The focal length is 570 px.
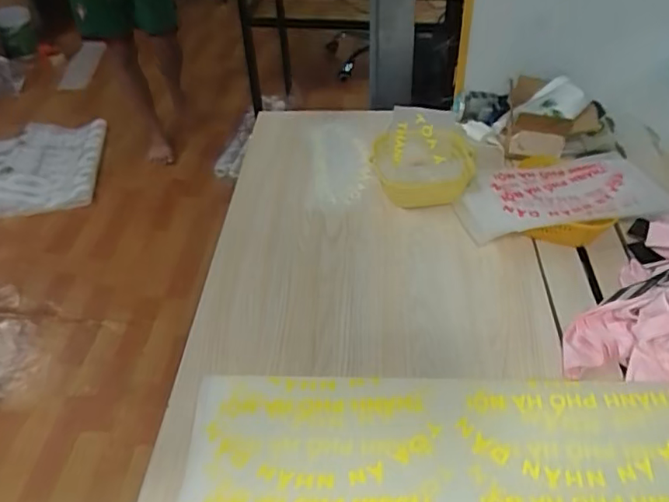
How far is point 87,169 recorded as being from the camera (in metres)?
2.32

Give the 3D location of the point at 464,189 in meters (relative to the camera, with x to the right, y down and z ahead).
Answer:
(0.214, -0.100, 0.938)

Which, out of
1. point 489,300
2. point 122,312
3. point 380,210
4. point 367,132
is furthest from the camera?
point 122,312

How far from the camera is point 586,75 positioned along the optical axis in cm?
126.8

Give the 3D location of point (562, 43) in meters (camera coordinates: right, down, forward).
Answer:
(0.472, -0.429, 1.171)

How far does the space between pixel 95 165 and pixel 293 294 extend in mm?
1722

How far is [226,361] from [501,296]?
1.347 ft

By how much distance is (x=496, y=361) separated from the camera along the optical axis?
77.4cm

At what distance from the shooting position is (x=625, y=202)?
87.0 cm

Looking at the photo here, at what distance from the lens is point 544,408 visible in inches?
25.81

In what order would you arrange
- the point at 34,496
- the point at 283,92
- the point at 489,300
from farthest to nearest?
the point at 283,92, the point at 34,496, the point at 489,300

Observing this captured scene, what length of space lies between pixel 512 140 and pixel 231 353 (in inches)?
24.97

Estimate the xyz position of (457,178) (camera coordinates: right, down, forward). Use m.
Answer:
(0.197, -0.116, 0.913)

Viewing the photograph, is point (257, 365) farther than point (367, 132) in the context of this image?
No

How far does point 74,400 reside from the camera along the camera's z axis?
5.171ft

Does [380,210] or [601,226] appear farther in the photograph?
[380,210]

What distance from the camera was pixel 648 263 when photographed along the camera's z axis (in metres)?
0.85

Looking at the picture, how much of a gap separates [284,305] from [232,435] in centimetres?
24.8

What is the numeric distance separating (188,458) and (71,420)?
1.06 meters

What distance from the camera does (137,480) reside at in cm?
144.5

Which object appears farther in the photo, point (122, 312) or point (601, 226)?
point (122, 312)

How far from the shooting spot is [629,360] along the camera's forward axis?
0.72 m

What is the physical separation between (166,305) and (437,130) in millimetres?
1141
